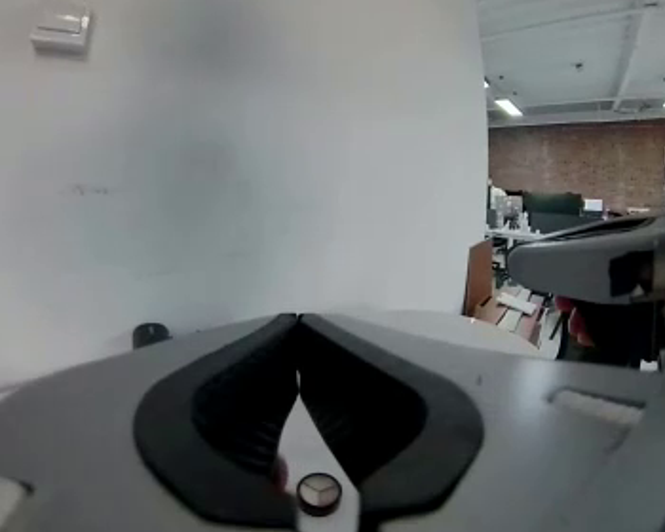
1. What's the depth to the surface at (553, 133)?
It's about 444.2 cm away.
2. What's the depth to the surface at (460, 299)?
It's about 158.8 cm away.
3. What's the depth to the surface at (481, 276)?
It's about 172.9 cm away.
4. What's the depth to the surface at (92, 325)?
It's about 40.4 cm away.
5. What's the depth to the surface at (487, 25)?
It's about 196.5 cm away.
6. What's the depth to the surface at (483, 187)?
It's about 157.3 cm away.
